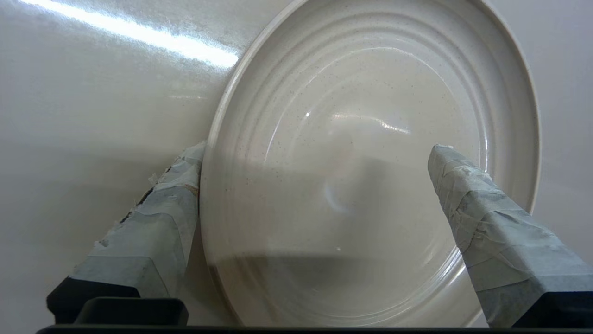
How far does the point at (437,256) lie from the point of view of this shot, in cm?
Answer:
19 cm
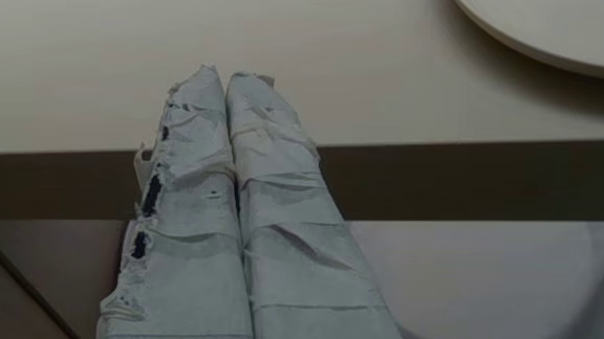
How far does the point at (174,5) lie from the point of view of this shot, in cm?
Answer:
45 cm
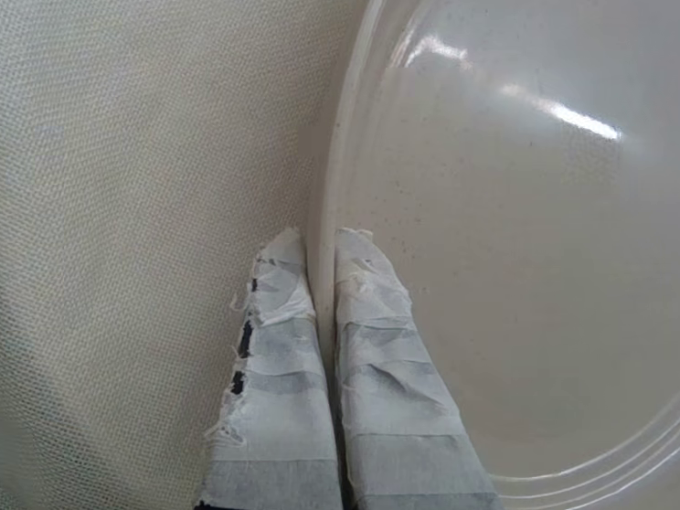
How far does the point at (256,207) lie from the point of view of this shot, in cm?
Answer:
13 cm
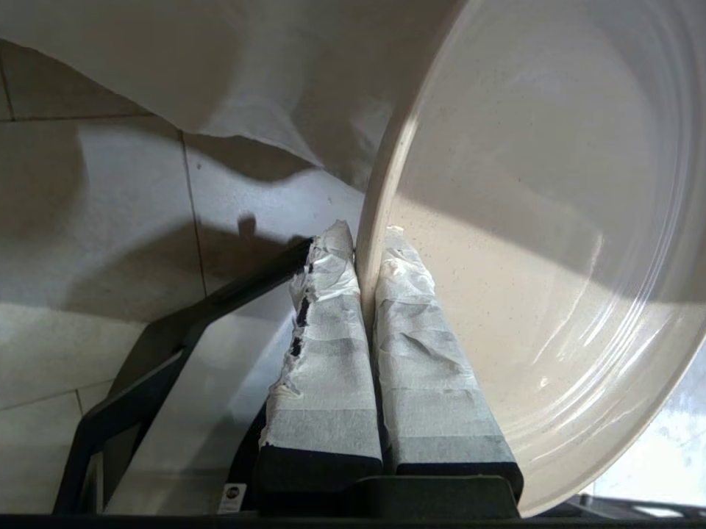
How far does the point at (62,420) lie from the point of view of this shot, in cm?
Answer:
58 cm
